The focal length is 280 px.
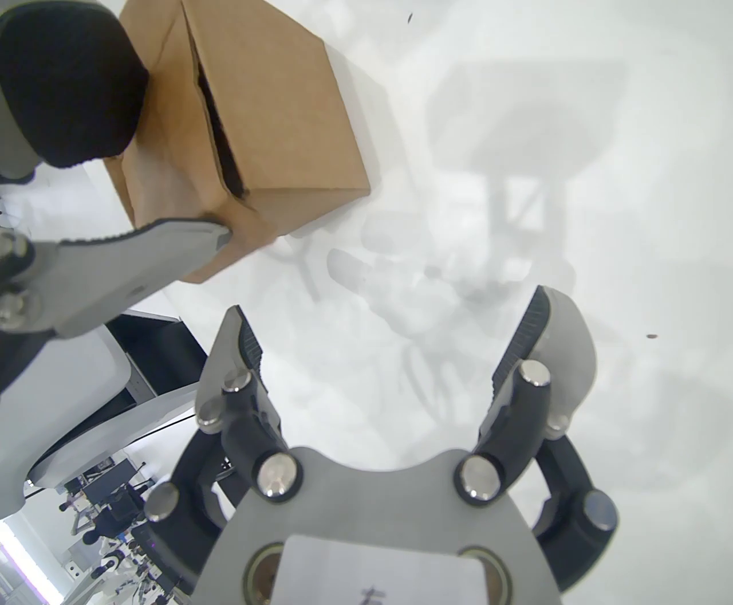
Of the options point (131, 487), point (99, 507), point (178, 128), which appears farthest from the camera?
point (131, 487)

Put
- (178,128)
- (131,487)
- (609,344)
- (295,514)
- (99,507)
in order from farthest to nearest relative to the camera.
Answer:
(131,487), (99,507), (609,344), (178,128), (295,514)

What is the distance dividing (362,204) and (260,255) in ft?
0.32

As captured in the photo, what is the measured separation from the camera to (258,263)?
206 mm

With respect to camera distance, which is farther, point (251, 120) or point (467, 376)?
point (467, 376)

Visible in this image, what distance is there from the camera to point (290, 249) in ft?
0.61

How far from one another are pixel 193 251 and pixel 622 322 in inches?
6.44

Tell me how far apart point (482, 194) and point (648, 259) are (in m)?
0.07

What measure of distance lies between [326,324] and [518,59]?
172 mm

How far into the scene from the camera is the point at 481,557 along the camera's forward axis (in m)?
0.05

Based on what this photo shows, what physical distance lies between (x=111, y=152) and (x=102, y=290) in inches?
2.49

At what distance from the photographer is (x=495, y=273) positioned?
0.435 feet

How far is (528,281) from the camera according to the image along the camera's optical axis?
5.02 inches

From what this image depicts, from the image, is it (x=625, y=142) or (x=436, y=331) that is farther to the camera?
(x=436, y=331)

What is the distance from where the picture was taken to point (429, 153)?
12.8 centimetres

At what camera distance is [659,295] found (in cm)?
10.7

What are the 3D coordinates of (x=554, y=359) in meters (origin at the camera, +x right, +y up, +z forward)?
(0.048, -0.020, 0.075)

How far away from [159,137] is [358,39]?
101 mm

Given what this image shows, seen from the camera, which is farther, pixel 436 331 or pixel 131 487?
pixel 131 487

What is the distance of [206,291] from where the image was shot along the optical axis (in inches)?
9.97

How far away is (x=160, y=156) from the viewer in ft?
0.28

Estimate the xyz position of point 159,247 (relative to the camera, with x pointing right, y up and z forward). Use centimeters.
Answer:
(-5.6, 1.0, 6.8)

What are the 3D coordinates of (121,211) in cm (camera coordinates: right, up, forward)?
(-27.9, 8.3, 27.9)
